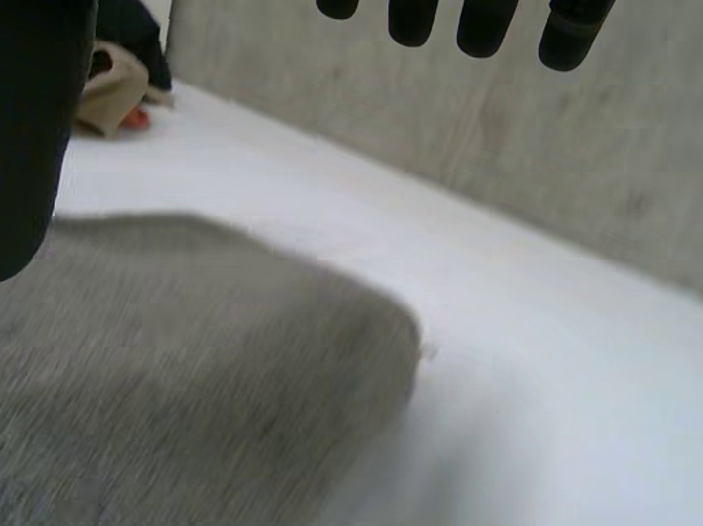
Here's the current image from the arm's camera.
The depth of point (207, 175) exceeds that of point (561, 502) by 25.9 centimetres.
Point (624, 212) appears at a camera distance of 61.1 centimetres.
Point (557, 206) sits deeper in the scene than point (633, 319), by 16.0 centimetres.
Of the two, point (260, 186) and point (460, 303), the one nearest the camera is point (460, 303).
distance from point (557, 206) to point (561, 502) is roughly 45.2 centimetres
